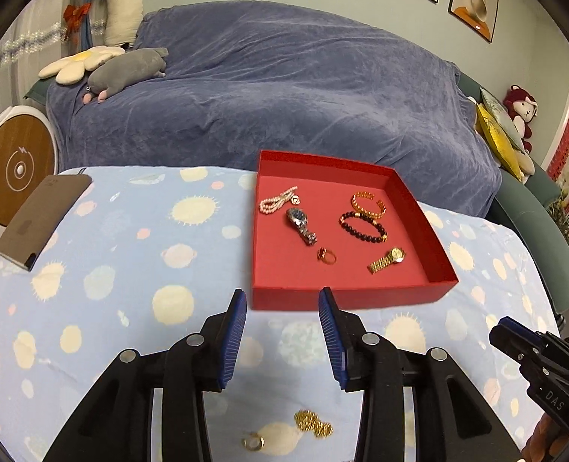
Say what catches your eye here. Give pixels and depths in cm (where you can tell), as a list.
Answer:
- brown phone (44, 221)
- dark bead bracelet (362, 228)
- small hoop (253, 442)
- pearl bracelet (276, 203)
- gold watch (388, 259): 28.8 cm
- gold bangle (369, 206)

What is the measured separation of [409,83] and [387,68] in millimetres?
152

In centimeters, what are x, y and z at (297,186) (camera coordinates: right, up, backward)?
(2.1, 7.2, -37.4)

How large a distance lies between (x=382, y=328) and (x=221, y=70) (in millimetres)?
1174

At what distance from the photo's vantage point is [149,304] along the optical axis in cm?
20.1

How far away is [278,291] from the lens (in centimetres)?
19.2

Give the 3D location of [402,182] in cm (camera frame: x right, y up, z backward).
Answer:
(19.8, 8.2, -35.0)

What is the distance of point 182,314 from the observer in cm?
20.3

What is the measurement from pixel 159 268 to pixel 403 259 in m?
0.315

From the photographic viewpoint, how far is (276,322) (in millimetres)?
215

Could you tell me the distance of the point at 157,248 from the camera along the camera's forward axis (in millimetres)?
251

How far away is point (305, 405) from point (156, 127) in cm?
87.6

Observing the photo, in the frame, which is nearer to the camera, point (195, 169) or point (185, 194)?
point (185, 194)

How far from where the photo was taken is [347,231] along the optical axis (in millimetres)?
320

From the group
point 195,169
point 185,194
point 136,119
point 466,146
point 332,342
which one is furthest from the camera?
point 466,146

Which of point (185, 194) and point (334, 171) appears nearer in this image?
point (185, 194)

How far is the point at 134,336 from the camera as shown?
0.174m

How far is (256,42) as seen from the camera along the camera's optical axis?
841mm
